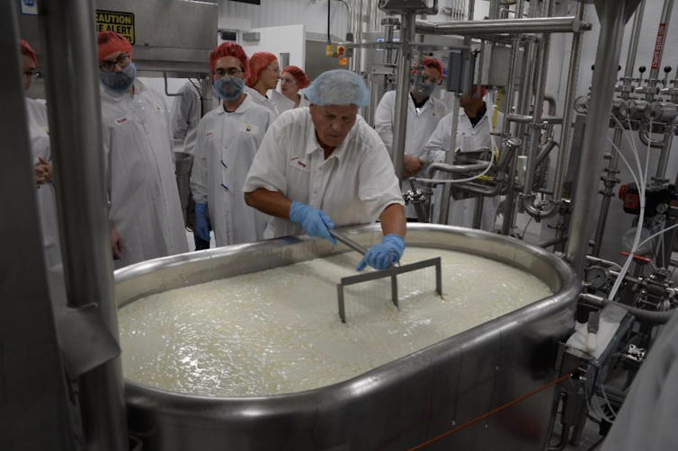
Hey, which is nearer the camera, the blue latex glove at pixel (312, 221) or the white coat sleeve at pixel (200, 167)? blue latex glove
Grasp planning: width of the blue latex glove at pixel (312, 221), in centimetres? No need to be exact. 10
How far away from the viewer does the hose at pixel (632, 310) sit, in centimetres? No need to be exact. 276
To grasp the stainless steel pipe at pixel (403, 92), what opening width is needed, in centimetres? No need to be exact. 6
